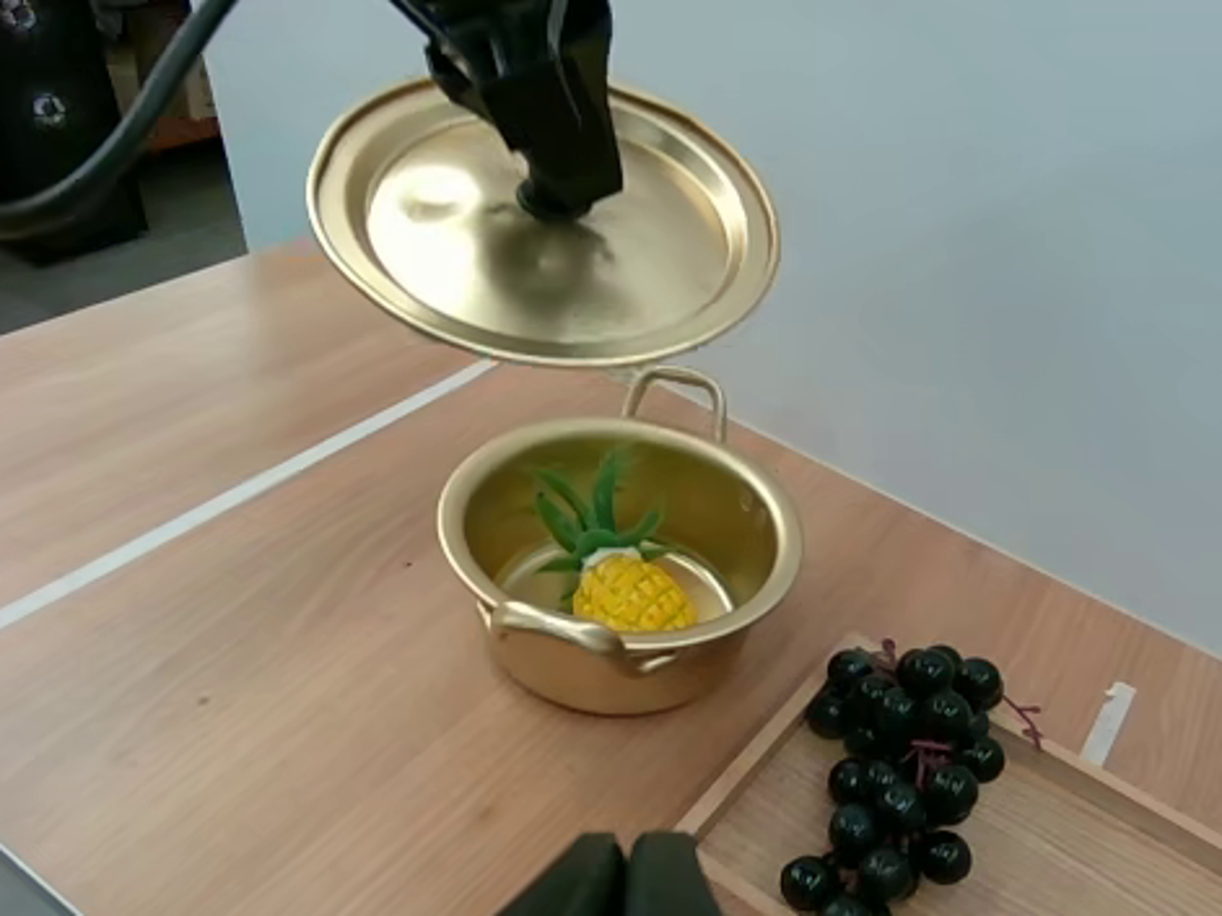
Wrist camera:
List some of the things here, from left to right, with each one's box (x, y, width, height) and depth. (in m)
gold pot: [438, 368, 364, 346], 0.522 m
yellow toy pineapple: [534, 449, 164, 184], 0.454 m

